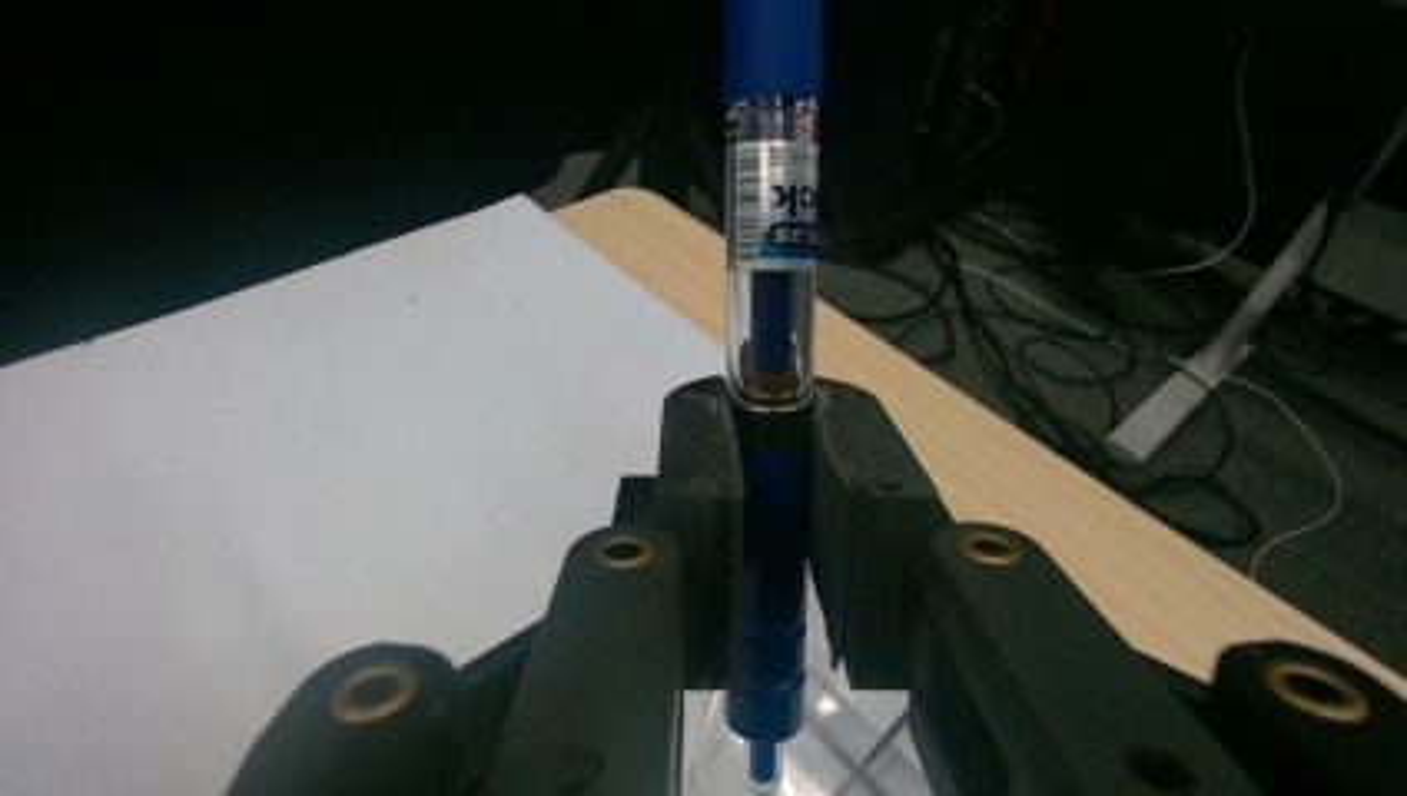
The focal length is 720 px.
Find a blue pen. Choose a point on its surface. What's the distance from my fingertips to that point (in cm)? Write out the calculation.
Where the fingertips would meet: at (759, 438), depth ≈ 11.2 cm
Blue pen: at (768, 174), depth ≈ 9.0 cm
Ahead = object depth − fingertip depth = 9.0 − 11.2 = -2.2 cm
Right of the fingertips ≈ -0.1 cm
Down from the fingertips ≈ -3.4 cm
Straight-line distance = √(ahead² + right² + down²) = √((-2.2)² + (-0.1)² + (-3.4)²) = 4.1 cm
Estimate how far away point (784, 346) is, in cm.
9.5
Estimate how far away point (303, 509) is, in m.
0.292
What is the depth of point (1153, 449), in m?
1.238
